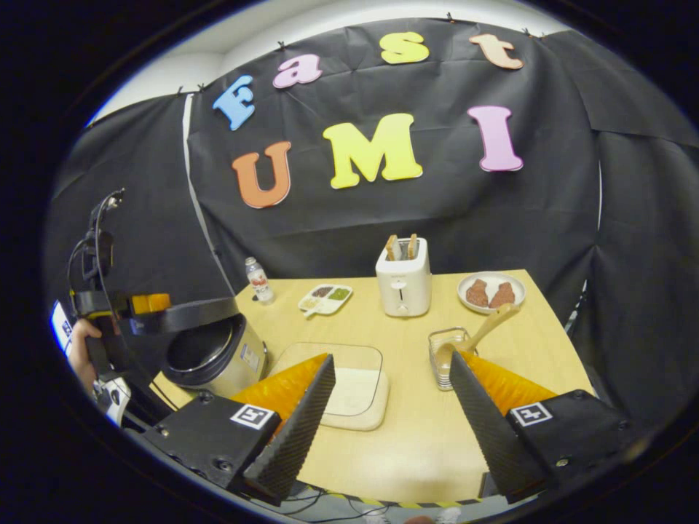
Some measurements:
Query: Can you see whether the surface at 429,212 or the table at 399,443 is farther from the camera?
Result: The surface at 429,212.
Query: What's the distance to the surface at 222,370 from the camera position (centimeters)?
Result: 31.7 centimeters.
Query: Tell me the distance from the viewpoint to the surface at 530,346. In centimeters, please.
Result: 36.0 centimeters.
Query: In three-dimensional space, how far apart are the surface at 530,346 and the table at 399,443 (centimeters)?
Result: 35.1 centimeters.
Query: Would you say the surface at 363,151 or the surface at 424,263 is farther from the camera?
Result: The surface at 363,151.
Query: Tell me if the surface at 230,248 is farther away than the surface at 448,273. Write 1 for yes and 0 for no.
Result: 1
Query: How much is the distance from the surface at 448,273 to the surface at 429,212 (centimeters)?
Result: 28.6 centimeters.
